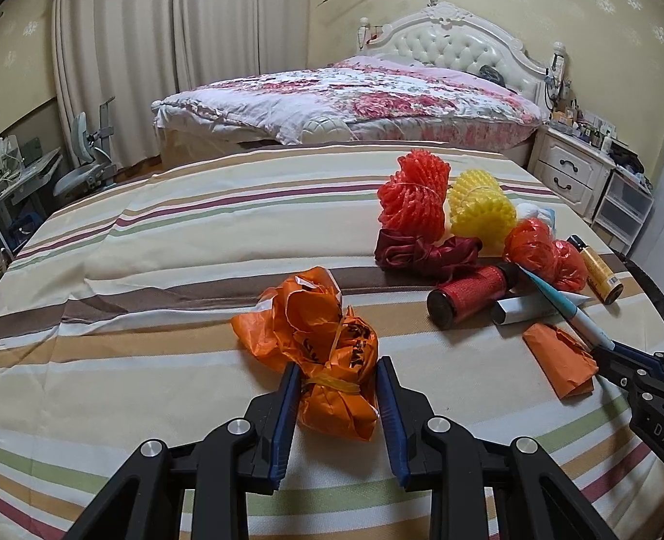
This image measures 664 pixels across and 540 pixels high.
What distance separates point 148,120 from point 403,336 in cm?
285.6

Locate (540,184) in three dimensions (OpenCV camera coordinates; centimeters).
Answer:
(29.1, -12.8, 33.0)

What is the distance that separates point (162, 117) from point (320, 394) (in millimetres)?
1903

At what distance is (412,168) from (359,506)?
0.678ft

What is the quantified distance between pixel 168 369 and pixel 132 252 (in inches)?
5.51

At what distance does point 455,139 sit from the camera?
845mm

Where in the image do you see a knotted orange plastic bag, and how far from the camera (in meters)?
(319, 344), 0.116 meters

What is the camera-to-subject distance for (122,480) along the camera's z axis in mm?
44

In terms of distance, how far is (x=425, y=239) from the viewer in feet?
0.669

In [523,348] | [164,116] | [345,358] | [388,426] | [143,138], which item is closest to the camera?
[388,426]

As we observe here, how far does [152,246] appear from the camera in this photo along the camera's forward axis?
22.8cm

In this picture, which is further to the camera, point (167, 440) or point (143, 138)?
point (143, 138)

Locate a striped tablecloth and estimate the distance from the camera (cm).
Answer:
(140,270), 20.4 cm

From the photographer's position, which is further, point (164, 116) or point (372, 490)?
point (164, 116)

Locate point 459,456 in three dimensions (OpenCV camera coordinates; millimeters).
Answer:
(31, 44, 56)

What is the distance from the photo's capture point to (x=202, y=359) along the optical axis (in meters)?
0.148

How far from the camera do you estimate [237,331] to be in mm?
145

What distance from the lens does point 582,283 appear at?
0.543 ft

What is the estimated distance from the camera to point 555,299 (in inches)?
5.67
